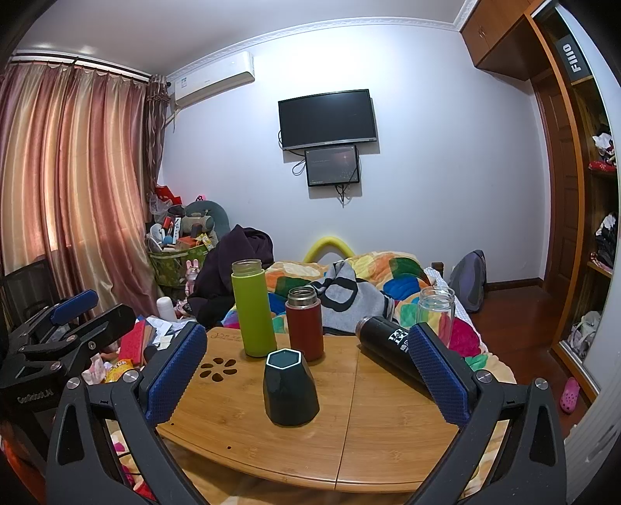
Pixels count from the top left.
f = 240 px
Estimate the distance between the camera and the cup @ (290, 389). 0.25 metres
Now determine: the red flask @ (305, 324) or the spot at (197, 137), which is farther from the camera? the spot at (197, 137)
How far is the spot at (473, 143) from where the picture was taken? 1.44 metres
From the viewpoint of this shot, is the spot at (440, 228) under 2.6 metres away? yes
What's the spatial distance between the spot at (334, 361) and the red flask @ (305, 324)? 0.09 metres
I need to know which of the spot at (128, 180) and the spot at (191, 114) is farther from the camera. the spot at (191, 114)
